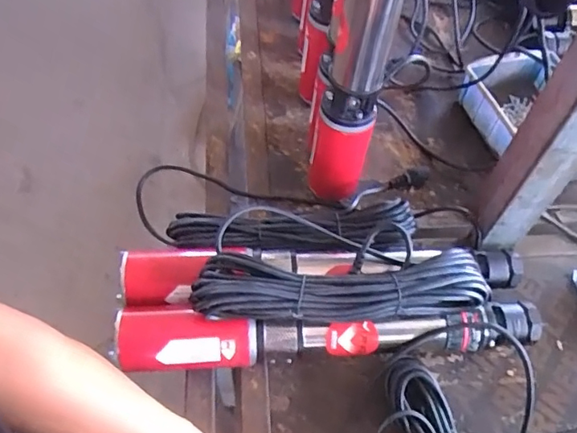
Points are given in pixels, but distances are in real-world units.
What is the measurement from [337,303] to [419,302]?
0.334ft

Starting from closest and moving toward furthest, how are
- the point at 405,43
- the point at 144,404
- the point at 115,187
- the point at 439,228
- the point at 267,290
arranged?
1. the point at 144,404
2. the point at 267,290
3. the point at 439,228
4. the point at 405,43
5. the point at 115,187

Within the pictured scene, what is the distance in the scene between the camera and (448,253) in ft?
2.085

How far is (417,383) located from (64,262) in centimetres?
166.7

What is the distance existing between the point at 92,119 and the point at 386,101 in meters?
1.656

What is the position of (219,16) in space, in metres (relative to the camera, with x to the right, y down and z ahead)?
(-0.133, -0.386, 0.999)

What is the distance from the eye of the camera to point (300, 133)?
0.869m

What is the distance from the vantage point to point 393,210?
28.57 inches

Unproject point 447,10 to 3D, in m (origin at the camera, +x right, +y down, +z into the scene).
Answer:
(0.330, -0.428, 1.073)

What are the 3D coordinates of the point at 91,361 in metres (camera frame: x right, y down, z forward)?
(-0.169, 0.124, 0.443)

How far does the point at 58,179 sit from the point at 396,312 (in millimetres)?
1823

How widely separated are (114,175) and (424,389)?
1.752m

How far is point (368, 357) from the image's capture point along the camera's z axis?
676mm

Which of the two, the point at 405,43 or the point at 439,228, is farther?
the point at 405,43

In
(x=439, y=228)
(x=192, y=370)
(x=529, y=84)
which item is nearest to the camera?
(x=192, y=370)

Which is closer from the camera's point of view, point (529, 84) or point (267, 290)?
point (267, 290)

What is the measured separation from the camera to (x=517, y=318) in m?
0.659

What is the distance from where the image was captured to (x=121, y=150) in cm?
213.7

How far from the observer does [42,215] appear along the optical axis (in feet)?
6.614

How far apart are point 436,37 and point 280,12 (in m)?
0.316

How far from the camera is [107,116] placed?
2.235 metres

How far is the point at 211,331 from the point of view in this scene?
60.3 centimetres

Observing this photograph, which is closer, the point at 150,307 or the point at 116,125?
the point at 150,307
